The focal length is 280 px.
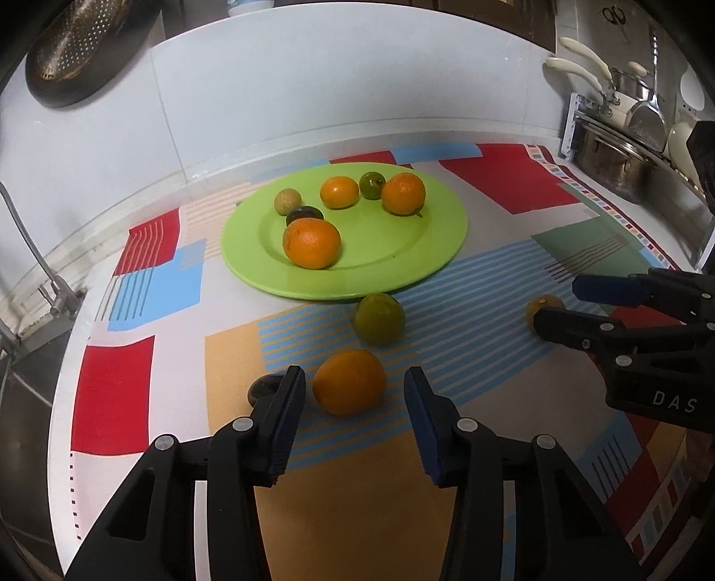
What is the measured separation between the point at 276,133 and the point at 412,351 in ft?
0.999

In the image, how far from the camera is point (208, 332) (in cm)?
17.3

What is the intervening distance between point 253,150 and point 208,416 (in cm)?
30.6

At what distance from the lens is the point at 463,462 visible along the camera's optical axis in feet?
0.201

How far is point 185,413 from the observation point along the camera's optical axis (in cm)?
13.3

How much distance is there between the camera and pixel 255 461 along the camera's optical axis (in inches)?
2.51

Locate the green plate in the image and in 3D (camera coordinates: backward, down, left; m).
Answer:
[438,250], at (-0.185, -0.037, -0.059)

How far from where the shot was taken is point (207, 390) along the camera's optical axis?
5.64 inches

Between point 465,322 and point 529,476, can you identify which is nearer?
point 529,476

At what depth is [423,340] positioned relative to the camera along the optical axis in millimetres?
157

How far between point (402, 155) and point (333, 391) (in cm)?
32.9

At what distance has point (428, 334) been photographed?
0.160 meters

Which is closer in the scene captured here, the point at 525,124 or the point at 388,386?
the point at 388,386

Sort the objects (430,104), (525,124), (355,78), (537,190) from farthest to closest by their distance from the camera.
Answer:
(525,124)
(430,104)
(537,190)
(355,78)

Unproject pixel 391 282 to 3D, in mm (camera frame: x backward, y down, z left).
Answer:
(-166, -12, -23)

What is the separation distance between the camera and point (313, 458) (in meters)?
0.117

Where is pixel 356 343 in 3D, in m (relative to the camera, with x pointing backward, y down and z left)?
(-0.160, 0.023, -0.001)

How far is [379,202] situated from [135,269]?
0.273m
